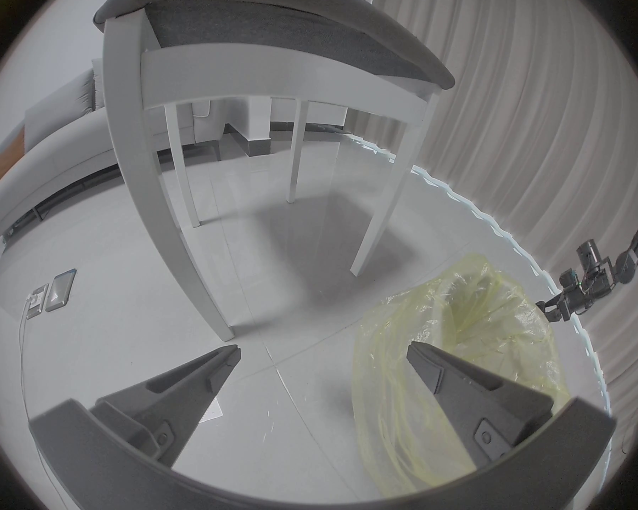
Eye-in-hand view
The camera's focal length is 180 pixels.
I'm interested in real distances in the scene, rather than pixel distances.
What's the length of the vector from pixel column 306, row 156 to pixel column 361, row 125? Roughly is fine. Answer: Around 41 inches.
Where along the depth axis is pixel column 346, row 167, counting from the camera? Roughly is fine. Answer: Roughly 41 inches.
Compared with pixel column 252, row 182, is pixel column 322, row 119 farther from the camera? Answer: Yes
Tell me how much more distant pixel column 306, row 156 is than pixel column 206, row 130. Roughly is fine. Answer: Around 16 inches deeper.
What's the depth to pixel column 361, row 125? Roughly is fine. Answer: Roughly 65 inches.
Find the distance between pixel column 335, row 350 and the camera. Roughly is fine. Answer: Somewhere near 13 inches.
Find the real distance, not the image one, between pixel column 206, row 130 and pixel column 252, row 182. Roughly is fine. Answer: 15 inches
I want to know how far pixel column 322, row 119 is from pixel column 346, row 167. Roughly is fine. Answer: I get 44 inches.
